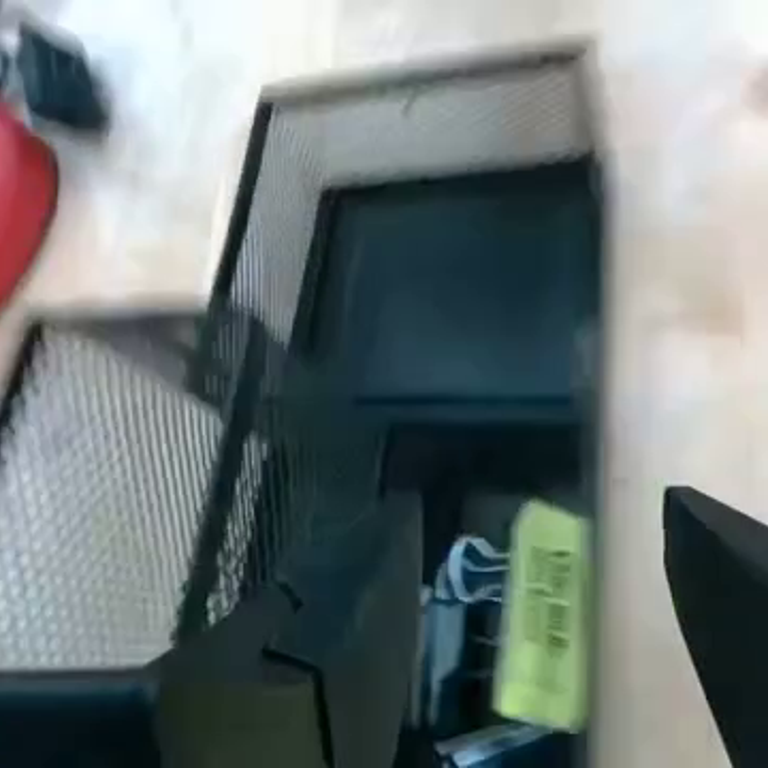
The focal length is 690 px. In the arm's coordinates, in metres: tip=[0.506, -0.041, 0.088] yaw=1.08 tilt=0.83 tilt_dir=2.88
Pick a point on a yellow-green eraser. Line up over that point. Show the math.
Yellow-green eraser: pixel (540, 660)
Spot straight below the gripper: (588, 594)
Gap right in the image: about -0.008 m
Gap up in the image: about -0.018 m
Image right, in the arm's axes = (cos(yaw), sin(yaw)) = (cos(1.08), sin(1.08)) = (0.471, 0.882)
Image up, in the arm's axes = (-sin(yaw), cos(yaw)) = (-0.882, 0.471)
Move = gap right * image right + gap up * image up = -0.008 * (0.471, 0.882) + (-0.018) * (-0.882, 0.471) = (0.012, -0.016) m
Target = tip + move = (0.506, -0.041) + (0.012, -0.016) = (0.518, -0.057) m
Length of the move = sqrt(0.012^2 + (-0.016)^2) = 0.02000 m
Already lined up (within 0.02 m)? 0.02000 >= 0.02, so no
